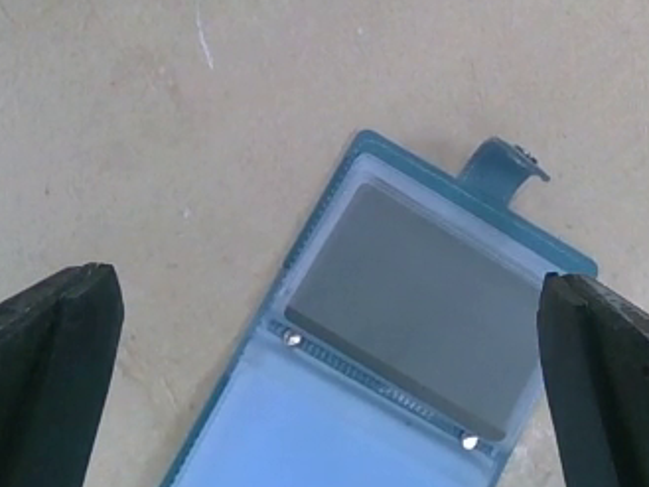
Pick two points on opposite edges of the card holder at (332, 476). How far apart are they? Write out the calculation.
True span ≈ 10.0 cm
Edge pixels: (260, 312), (513, 444)
Span in the image = sqrt((513 - 260)^2 + (444 - 312)^2) = 285 px
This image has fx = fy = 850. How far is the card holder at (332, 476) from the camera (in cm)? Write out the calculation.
Depth = focal length * true span / span in the image = 850 * 10.0 / 285 = 29.8 cm
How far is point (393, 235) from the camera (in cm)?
29.5
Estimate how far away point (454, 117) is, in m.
0.32
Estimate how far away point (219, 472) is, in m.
0.27
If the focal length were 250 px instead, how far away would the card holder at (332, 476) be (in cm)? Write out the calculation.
Depth = focal length * true span / span in the image = 250 * 10.0 / 285 = 8.8 cm
